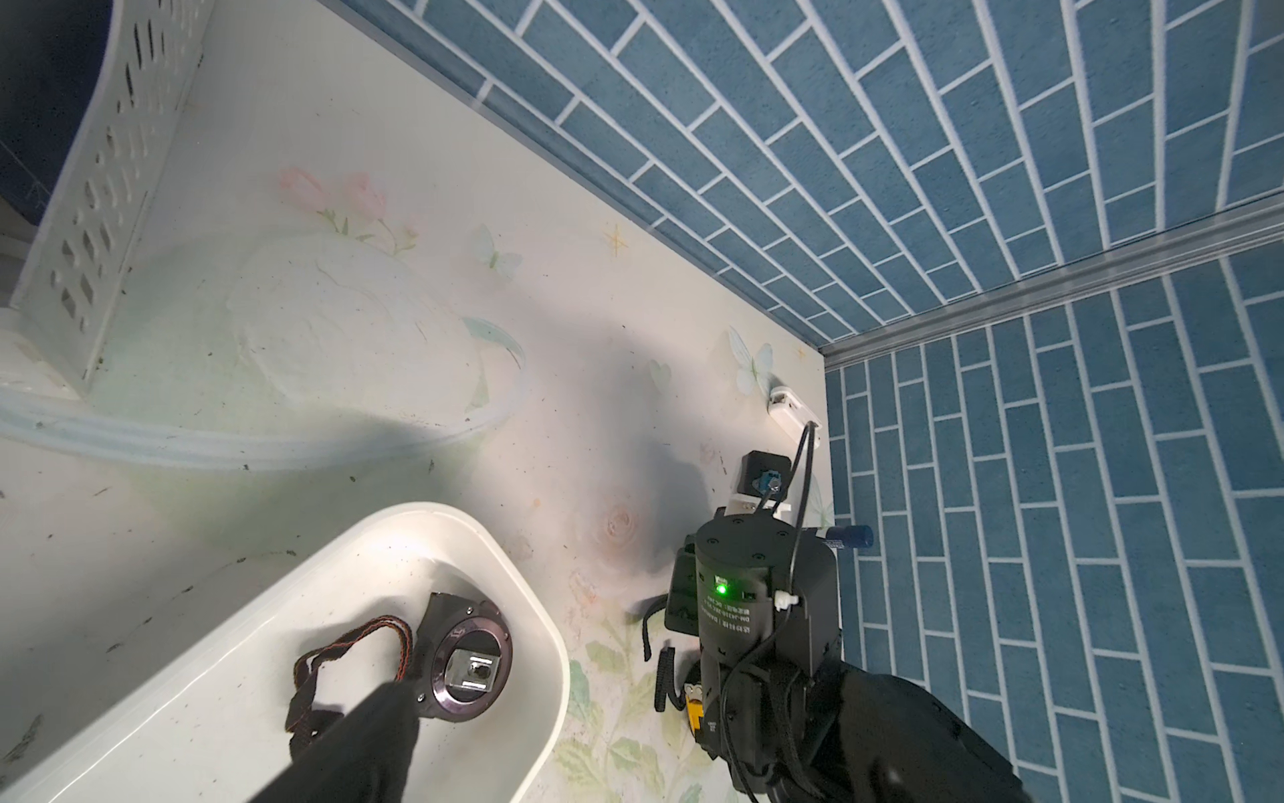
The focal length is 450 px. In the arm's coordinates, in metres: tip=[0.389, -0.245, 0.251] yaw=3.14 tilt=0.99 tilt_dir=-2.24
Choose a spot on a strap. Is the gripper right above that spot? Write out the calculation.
Strap: at (305, 723)
Going straight down, the gripper lands at: (350, 601)
Error right in the picture ≈ -0.017 m
Error up in the picture ≈ -0.054 m
Picture right, in the arm's axes = (cos(yaw), sin(yaw)) = (cos(3.14), sin(3.14)) = (-1.000, 0.002)
Picture up, in the arm's axes = (-sin(yaw), cos(yaw)) = (-0.002, -1.000)
Move = error right × picture right + error up × picture up = -0.017 × (-1.000, 0.002) + (-0.054) × (-0.002, -1.000) = (0.017, 0.054) m
Target = tip + move = (0.389, -0.245) + (0.017, 0.054) = (0.406, -0.191) m
Length of the move = √(0.017² + 0.054²) = 0.057 m
Lined up (within 0.02 m)? 0.057 ≥ 0.02, so no
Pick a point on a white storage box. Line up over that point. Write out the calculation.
White storage box: at (194, 740)
Going straight down, the gripper lands at: (350, 601)
Error right in the picture ≈ -0.059 m
Error up in the picture ≈ -0.055 m
Picture right, in the arm's axes = (cos(yaw), sin(yaw)) = (cos(3.14), sin(3.14)) = (-1.000, 0.002)
Picture up, in the arm's axes = (-sin(yaw), cos(yaw)) = (-0.002, -1.000)
Move = error right × picture right + error up × picture up = -0.059 × (-1.000, 0.002) + (-0.055) × (-0.002, -1.000) = (0.059, 0.055) m
Target = tip + move = (0.389, -0.245) + (0.059, 0.055) = (0.448, -0.190) m
Length of the move = √(0.059² + 0.055²) = 0.081 m
Lined up before the move (within 0.02 m)? 0.081 ≥ 0.02, so no
